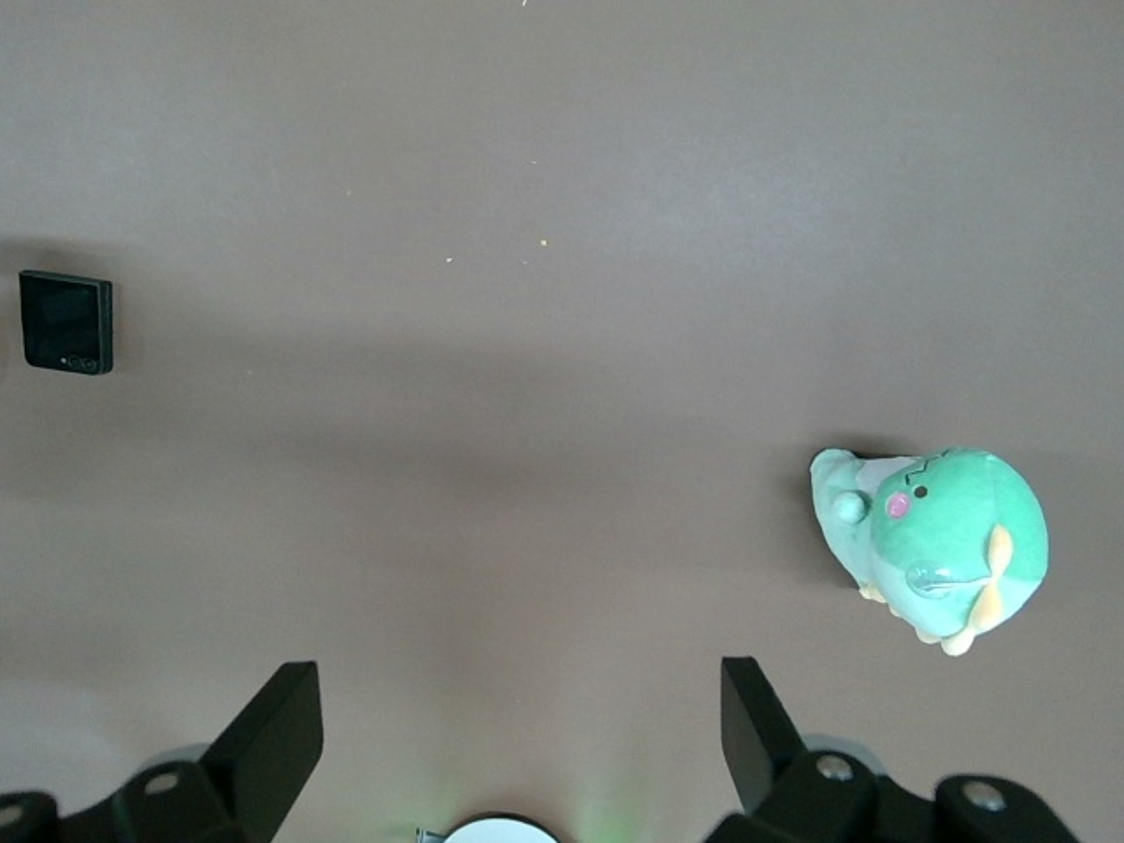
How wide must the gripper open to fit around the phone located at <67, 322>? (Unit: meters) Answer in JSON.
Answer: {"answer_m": 0.077}
